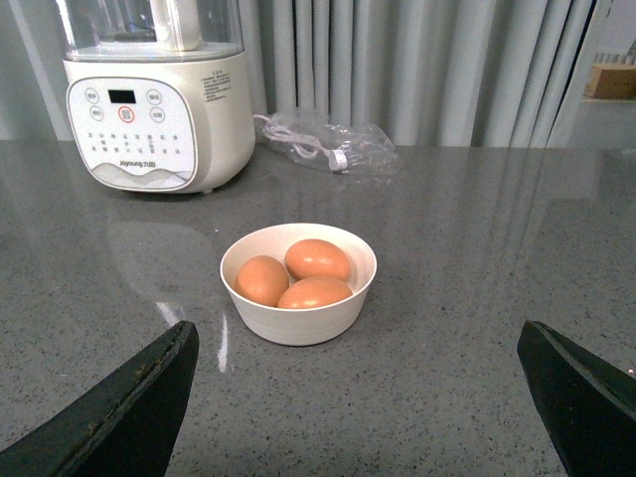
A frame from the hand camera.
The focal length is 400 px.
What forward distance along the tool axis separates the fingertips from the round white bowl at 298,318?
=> around 0.125 meters
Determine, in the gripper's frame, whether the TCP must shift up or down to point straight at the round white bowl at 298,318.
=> down
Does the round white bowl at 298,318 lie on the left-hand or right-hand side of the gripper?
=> left
